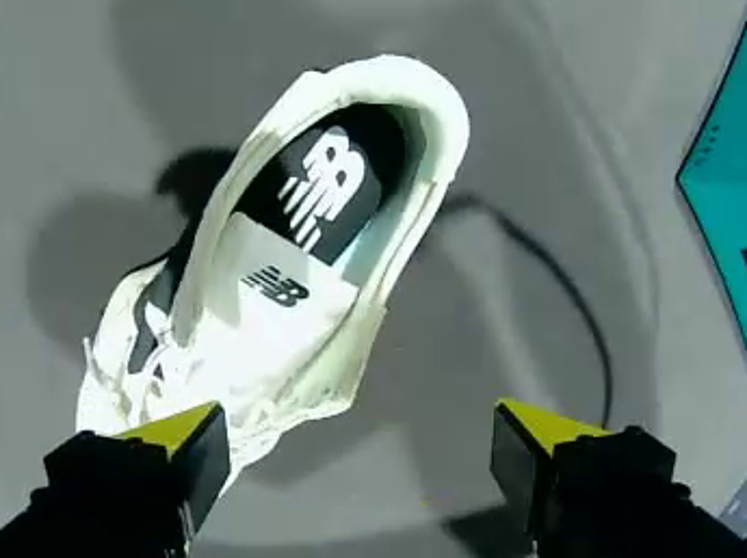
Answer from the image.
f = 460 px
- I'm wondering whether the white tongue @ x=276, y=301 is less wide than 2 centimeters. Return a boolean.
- False
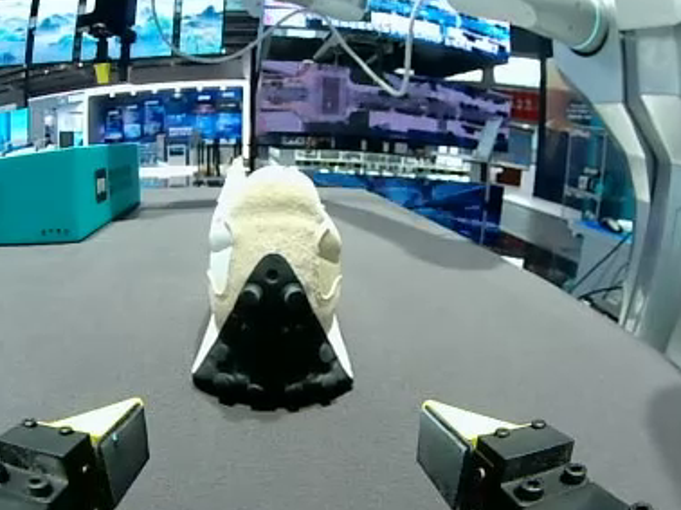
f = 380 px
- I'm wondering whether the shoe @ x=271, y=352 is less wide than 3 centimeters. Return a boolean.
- False
